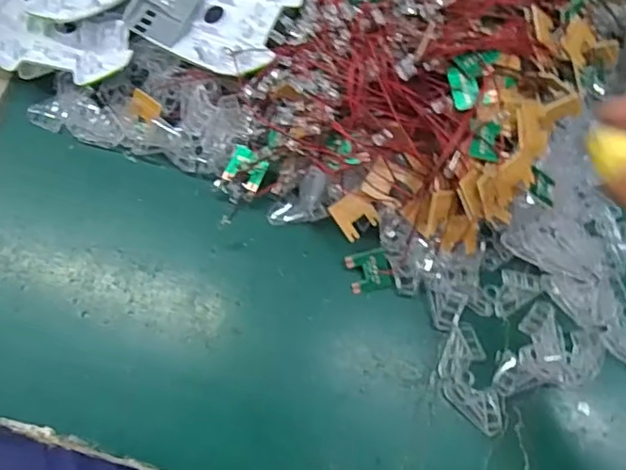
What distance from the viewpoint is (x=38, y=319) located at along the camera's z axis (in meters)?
0.36

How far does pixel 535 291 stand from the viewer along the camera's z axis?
1.311 feet

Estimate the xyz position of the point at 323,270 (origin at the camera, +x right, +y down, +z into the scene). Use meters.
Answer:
(0.006, 0.023, 0.392)

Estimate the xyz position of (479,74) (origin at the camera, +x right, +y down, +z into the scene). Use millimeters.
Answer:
(99, -96, 349)

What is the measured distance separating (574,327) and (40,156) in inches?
14.66

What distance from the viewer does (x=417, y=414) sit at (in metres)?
0.37

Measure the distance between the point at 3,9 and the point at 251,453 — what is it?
0.33 meters

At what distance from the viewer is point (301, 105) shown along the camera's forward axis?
0.34 meters

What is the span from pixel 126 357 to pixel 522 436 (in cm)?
24.6

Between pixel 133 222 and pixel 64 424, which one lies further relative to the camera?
pixel 133 222

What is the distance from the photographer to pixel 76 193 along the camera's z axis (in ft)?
1.28

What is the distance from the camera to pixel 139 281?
1.245 feet

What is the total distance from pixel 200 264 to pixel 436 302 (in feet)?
0.51

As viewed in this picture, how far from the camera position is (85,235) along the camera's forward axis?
0.38 m

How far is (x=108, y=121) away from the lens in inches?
15.60

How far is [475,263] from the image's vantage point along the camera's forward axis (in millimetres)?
390

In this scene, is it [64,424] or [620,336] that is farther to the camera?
[620,336]

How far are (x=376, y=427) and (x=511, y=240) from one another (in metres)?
0.15

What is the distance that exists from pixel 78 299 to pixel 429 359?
0.23 metres

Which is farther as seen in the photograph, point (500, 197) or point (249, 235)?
point (249, 235)

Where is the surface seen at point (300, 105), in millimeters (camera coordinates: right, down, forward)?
(-8, -77, 344)
